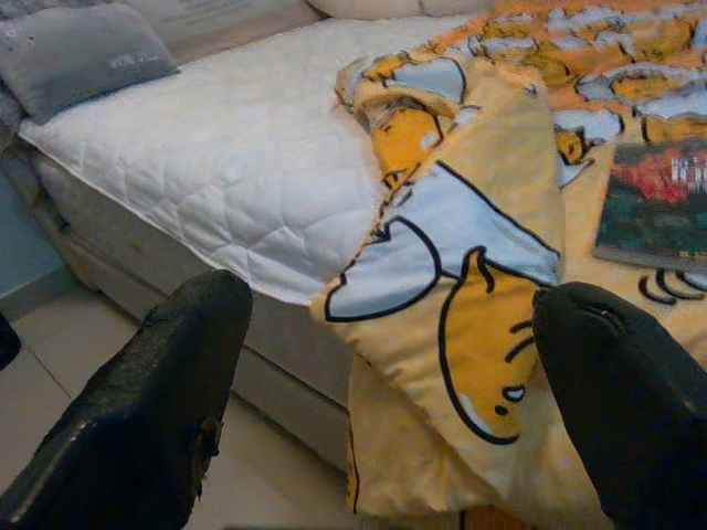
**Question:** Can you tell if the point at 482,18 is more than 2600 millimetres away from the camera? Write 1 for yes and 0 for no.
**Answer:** 0

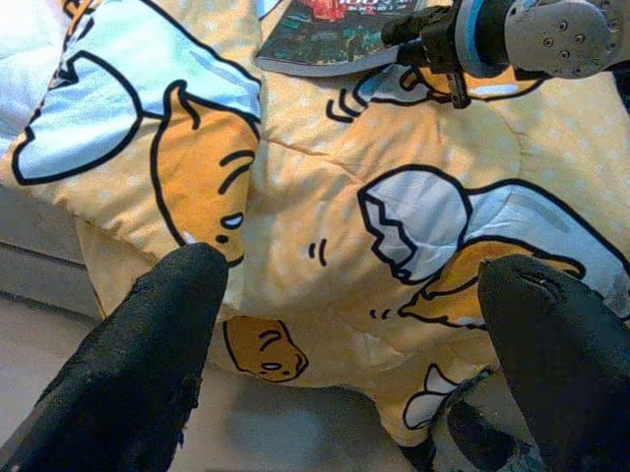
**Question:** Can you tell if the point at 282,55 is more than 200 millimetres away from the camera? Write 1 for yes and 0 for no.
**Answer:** 1

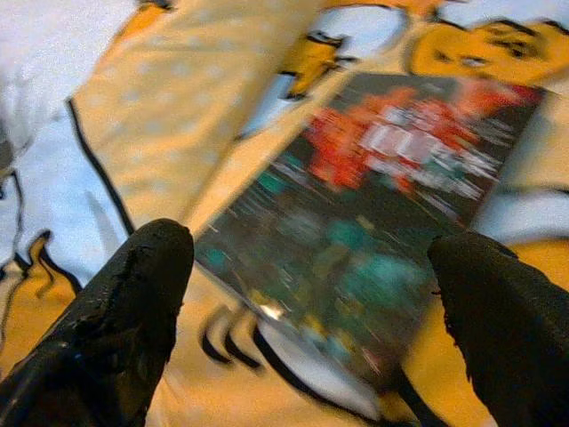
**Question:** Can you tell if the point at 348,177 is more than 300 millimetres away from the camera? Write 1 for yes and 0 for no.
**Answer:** 0

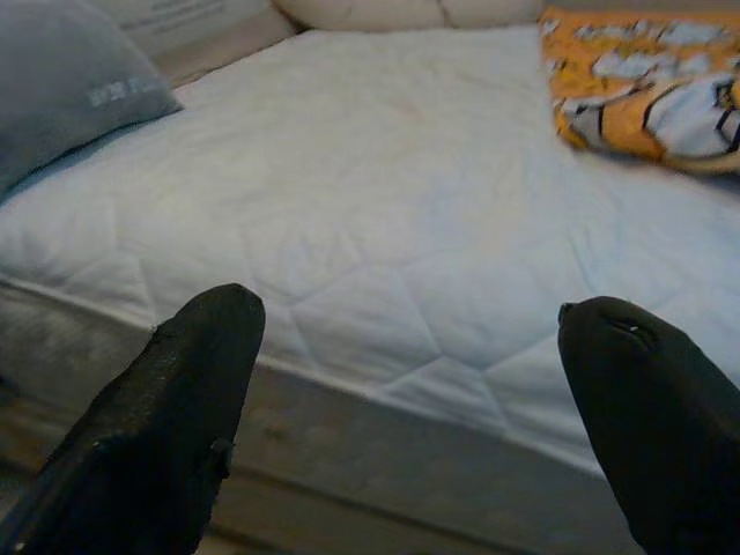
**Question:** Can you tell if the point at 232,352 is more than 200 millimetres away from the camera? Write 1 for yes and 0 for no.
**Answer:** 0

